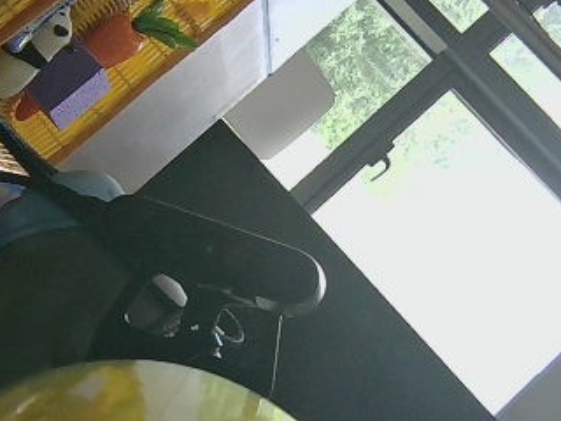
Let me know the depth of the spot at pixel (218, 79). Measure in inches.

That's 48.2 in.

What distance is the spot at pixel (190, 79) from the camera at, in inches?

I'd estimate 44.4 in.

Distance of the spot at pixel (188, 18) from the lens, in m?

It's 0.832 m away.

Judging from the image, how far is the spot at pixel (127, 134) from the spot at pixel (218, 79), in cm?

Around 17.8 cm.

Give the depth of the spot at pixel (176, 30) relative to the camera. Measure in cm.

78.6 cm from the camera.

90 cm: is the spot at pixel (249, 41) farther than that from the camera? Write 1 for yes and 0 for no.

1

